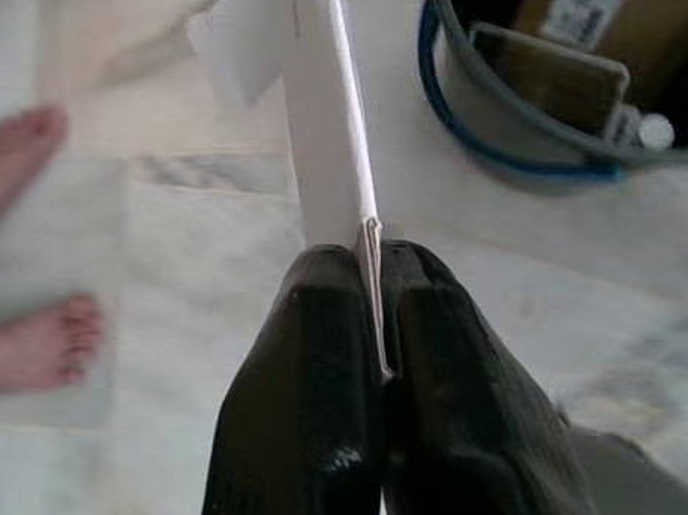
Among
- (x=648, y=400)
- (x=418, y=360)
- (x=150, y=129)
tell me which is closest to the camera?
(x=418, y=360)

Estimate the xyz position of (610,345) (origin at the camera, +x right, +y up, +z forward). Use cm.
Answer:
(26.9, -8.8, 63.3)

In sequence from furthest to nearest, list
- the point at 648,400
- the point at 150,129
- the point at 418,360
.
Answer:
1. the point at 150,129
2. the point at 648,400
3. the point at 418,360

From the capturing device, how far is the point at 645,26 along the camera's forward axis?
53.9cm

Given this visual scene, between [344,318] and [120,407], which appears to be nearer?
[344,318]

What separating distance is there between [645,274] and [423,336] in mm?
643

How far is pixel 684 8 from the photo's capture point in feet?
1.702

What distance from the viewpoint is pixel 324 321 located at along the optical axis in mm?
67

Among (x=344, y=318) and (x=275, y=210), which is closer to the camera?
(x=344, y=318)

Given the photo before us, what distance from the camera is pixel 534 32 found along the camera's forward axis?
1.889 ft

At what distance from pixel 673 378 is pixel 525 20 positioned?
0.381m

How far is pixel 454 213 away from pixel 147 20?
1.525ft

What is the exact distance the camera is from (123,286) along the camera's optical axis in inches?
28.38

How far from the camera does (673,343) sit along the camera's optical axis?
62.7 centimetres

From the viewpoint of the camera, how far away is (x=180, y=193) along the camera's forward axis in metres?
0.719

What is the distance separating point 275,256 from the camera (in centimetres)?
69.6

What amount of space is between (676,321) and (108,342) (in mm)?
622

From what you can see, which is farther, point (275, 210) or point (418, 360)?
point (275, 210)

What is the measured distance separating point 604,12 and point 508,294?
0.287m

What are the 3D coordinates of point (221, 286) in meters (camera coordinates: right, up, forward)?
(-0.143, -0.034, 0.701)

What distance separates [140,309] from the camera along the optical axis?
71.4cm

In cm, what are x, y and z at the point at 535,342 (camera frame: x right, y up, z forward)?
(19.7, -8.7, 64.2)

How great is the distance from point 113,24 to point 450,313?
0.823 meters
